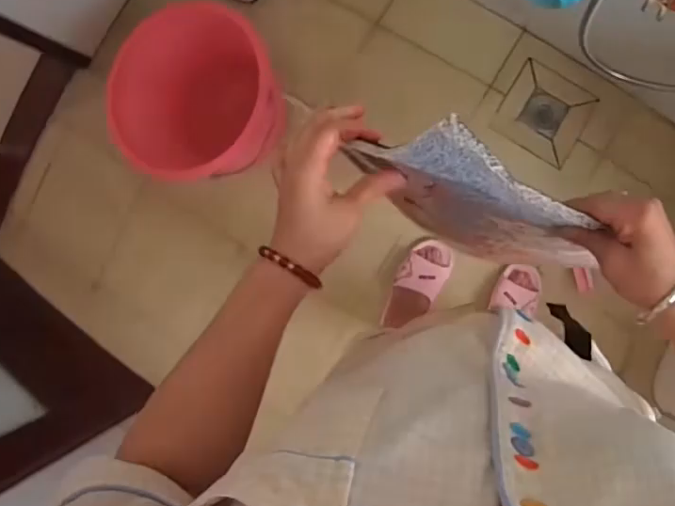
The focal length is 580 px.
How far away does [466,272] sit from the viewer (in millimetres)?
1292

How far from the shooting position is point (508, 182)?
357mm

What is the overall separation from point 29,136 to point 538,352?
1.71 metres

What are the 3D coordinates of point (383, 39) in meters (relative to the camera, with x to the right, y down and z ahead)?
(0.106, -0.525, 1.352)

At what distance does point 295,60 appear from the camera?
146.1 cm

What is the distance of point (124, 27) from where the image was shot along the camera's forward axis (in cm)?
147.6

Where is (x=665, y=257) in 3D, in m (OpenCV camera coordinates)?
(0.229, 0.006, 0.360)

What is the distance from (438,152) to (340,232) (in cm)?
10.9

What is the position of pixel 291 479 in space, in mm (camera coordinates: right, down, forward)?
(-19, 86, 209)

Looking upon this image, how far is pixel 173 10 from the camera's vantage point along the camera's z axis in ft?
3.44

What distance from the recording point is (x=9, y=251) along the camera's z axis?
5.455 ft

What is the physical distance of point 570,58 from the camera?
47.81 inches

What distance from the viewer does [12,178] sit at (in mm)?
1628

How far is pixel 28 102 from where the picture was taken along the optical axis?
1558 millimetres
